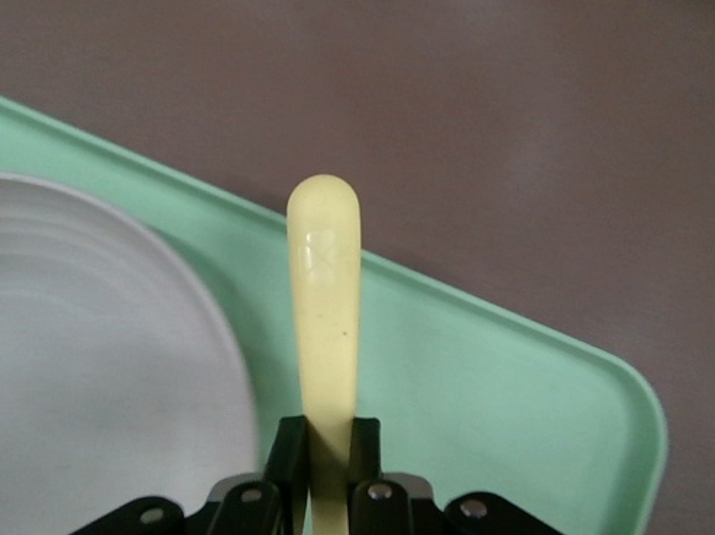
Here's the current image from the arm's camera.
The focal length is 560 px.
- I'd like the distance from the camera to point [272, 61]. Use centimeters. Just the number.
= 23.6
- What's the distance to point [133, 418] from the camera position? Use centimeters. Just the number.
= 21.6
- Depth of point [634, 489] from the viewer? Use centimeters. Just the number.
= 22.8
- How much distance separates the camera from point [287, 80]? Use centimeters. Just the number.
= 23.6
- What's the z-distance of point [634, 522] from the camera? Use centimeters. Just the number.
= 22.4
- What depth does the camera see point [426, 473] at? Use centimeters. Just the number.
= 22.4
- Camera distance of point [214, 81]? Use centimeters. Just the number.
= 23.3
